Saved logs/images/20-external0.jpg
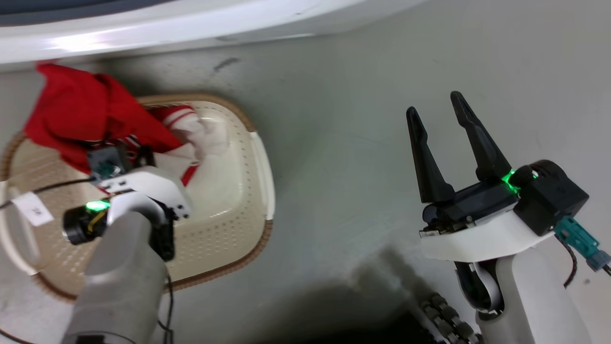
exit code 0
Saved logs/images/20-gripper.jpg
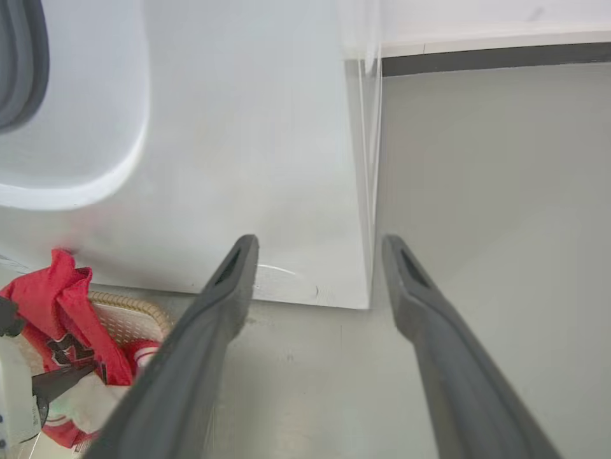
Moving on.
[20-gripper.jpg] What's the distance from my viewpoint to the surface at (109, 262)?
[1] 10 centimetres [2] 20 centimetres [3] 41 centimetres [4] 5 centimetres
3
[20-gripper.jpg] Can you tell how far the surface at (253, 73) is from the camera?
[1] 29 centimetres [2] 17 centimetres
2
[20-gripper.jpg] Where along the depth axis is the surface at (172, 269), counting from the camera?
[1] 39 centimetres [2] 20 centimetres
1
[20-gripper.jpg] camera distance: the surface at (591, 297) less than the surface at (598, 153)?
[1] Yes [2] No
1
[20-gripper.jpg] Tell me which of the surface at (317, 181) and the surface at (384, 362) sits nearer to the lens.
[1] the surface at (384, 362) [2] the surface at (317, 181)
2
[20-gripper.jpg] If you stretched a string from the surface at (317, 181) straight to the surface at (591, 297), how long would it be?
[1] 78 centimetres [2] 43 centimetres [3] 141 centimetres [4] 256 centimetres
2
